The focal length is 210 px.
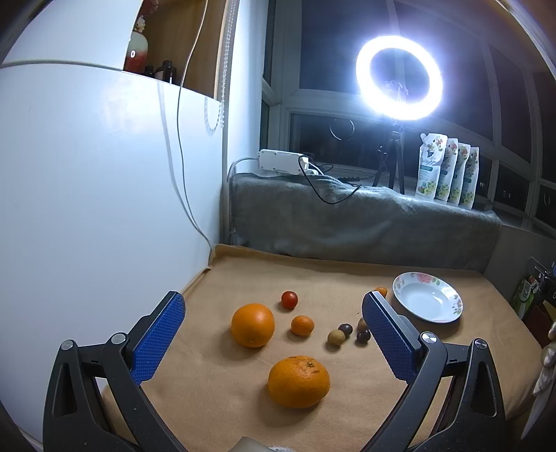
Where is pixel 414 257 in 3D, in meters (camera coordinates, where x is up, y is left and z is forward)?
(-0.066, -0.361, 0.459)

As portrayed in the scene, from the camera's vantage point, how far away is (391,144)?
0.499 meters

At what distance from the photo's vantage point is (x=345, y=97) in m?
0.972

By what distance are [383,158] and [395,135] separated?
8.5 cm

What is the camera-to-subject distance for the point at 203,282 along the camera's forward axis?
420 millimetres

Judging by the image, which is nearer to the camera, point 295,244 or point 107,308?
point 107,308

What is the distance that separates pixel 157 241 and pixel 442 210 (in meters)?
0.617

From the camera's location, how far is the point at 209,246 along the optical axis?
1.563 feet

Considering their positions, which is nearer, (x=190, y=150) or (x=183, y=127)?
(x=183, y=127)

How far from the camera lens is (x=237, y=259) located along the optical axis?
0.503 meters

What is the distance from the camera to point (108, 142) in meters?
0.170

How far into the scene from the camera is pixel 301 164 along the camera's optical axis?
466 mm

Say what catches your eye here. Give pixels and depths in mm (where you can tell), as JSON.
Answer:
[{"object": "white cabinet wall", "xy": [87, 208]}, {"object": "plate", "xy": [427, 301], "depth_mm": 359}, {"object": "red cherry tomato", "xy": [289, 299], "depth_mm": 365}, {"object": "small mandarin", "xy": [302, 325], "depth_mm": 302}]

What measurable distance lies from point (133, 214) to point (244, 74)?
50.3 centimetres

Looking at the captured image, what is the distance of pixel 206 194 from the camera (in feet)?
1.426

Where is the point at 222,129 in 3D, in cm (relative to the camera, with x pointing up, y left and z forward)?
(24.1, 12.0, 45.3)

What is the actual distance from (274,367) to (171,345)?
0.160m

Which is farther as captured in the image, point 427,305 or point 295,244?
point 295,244
